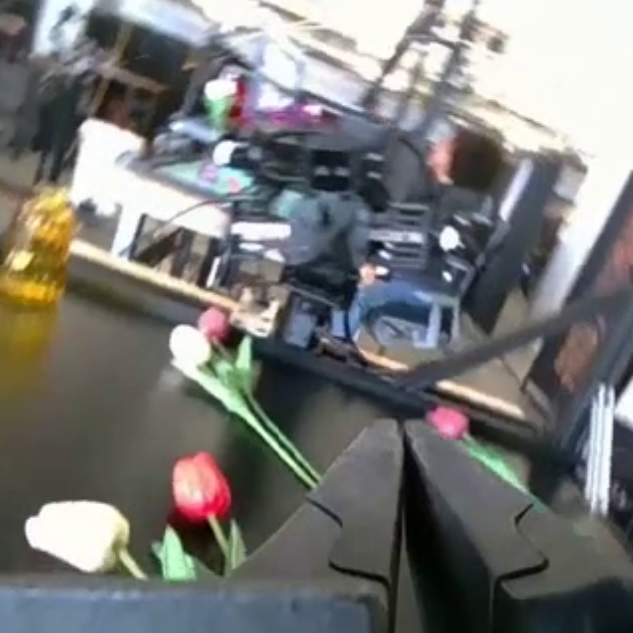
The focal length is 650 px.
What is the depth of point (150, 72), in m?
4.367
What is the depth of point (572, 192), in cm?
391.9
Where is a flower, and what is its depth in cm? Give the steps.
Location: (78, 528)
Edge pixels: (26, 537), (128, 537)
Apparent span = 128 - 26 = 102 px
Actual span: about 5.0 cm
Distance = focal length * actual span / apparent span = 650 * 5.0 / 102 = 31.9 cm
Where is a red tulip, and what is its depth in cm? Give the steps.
Location: (198, 484)
Edge pixels: (195, 457), (206, 520)
Apparent span = sqrt((206 - 195)^2 + (520 - 457)^2) = 64 px
Actual span: about 4.2 cm
Distance = focal length * actual span / apparent span = 650 * 4.2 / 64 = 42.7 cm
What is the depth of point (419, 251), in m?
0.610
